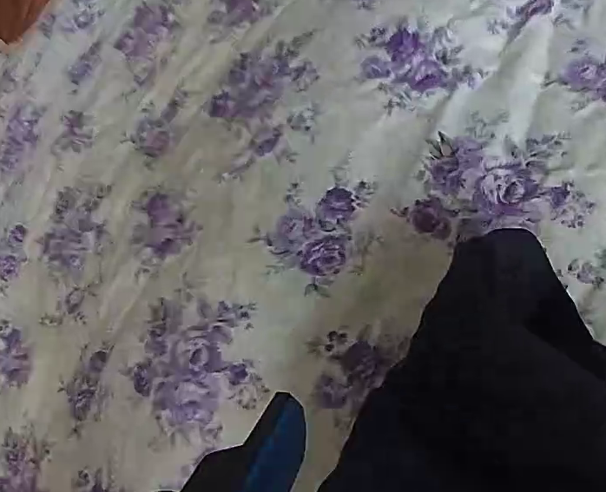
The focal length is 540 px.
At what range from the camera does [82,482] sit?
0.835 ft

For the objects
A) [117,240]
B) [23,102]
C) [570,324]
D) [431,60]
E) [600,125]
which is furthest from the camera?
[23,102]

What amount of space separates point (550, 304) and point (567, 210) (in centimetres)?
5.0

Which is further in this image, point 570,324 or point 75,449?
point 75,449

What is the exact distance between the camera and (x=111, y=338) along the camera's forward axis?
0.28 metres

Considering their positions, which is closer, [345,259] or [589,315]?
[589,315]

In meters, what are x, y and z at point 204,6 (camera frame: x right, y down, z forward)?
(-0.083, -0.175, 0.368)

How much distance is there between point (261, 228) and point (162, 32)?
0.21 m

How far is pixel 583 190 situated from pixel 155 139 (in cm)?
25.4

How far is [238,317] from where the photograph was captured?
24.9cm

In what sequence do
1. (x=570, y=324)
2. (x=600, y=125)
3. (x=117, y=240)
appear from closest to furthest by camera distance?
1. (x=570, y=324)
2. (x=600, y=125)
3. (x=117, y=240)

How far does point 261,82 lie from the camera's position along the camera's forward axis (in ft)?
0.99

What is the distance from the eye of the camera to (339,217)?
246 millimetres

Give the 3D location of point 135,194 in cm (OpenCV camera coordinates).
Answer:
(-10.5, -3.1, 32.1)

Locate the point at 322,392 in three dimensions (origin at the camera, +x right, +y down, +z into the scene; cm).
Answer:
(0.7, 6.3, 22.6)

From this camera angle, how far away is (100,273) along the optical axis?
311 mm

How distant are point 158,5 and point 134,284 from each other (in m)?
0.24

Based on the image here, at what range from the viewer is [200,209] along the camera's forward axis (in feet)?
0.94

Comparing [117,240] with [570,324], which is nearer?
[570,324]

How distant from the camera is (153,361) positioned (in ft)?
0.86

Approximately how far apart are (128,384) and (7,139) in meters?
0.30

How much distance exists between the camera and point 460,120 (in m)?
0.24

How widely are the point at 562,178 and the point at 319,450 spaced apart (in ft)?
0.52
